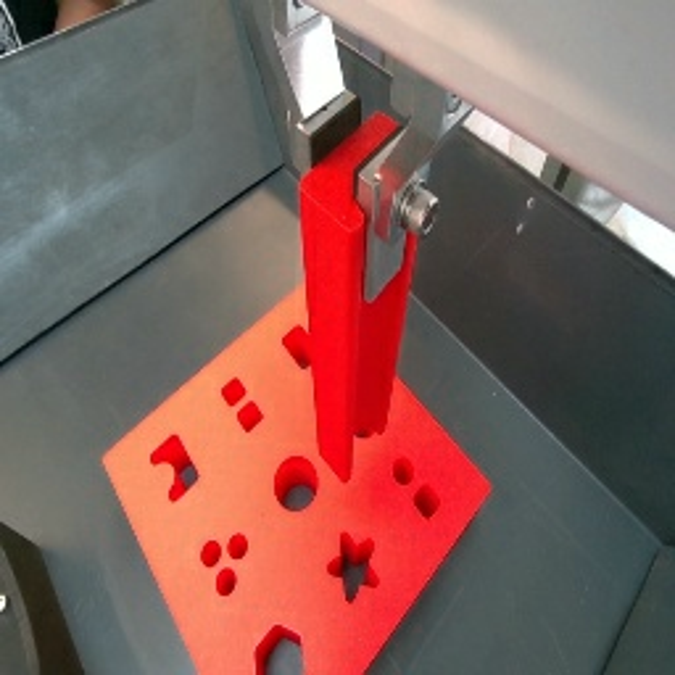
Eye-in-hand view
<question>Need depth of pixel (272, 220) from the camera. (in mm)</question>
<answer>537</answer>
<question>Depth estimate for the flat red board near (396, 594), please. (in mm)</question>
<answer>293</answer>
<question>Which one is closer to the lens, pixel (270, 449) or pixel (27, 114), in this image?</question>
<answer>pixel (270, 449)</answer>
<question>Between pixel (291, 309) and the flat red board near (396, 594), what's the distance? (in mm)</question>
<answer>214</answer>
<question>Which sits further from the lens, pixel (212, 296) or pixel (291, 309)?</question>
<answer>pixel (212, 296)</answer>
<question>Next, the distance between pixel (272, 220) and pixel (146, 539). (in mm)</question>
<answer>330</answer>
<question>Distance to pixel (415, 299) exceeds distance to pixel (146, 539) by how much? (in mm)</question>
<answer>169</answer>
